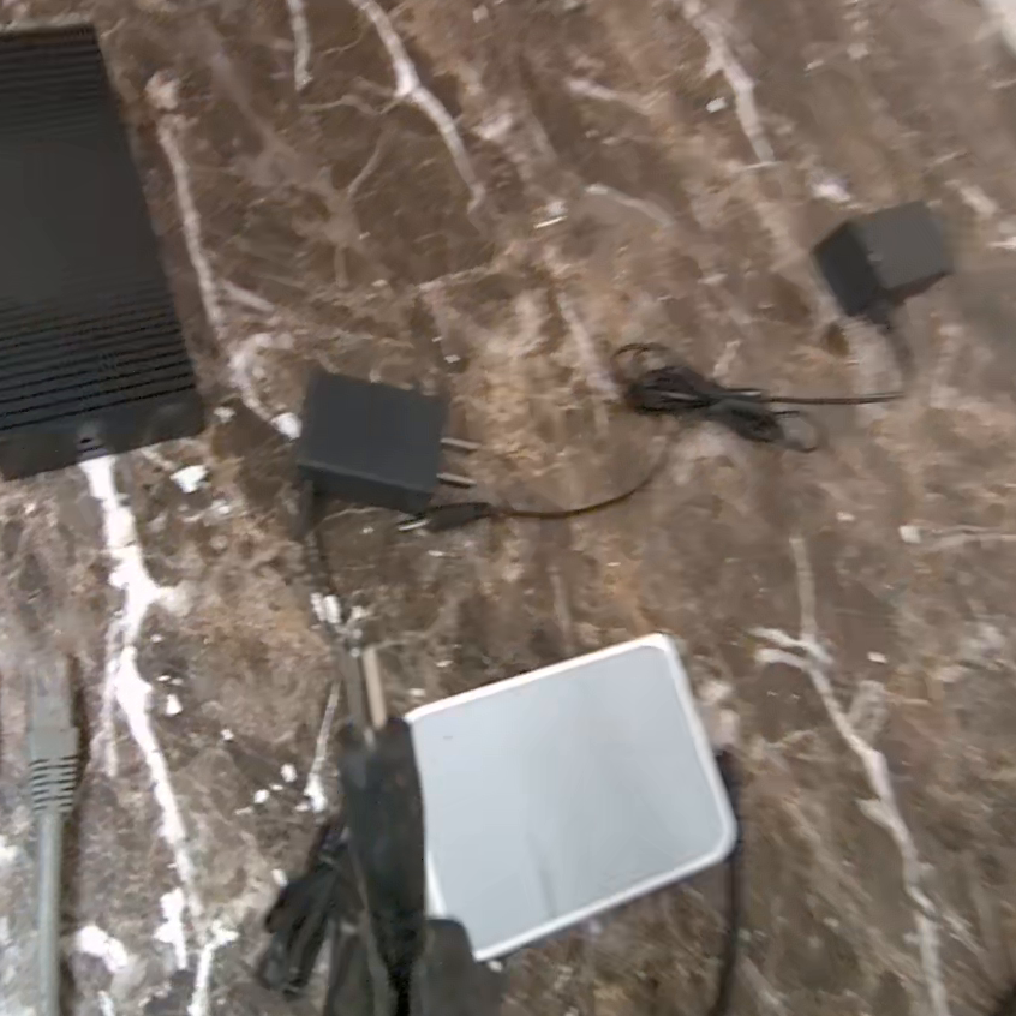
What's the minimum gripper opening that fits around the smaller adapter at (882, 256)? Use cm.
Just about 5.8 centimeters.
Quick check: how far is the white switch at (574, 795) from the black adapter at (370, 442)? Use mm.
About 124 millimeters.
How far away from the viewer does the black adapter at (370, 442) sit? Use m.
0.269 meters, roughly.
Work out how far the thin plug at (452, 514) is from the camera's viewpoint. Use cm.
The thin plug at (452, 514) sits about 29.3 centimeters away.
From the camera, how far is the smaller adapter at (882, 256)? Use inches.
Looks like 13.8 inches.
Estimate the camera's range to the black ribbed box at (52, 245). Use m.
0.262 meters from the camera.
